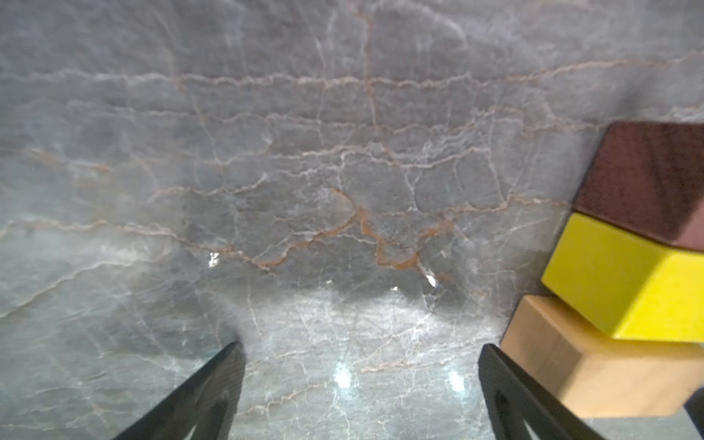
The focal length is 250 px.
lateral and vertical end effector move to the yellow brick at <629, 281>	3.2 in to the right / 1.5 in up
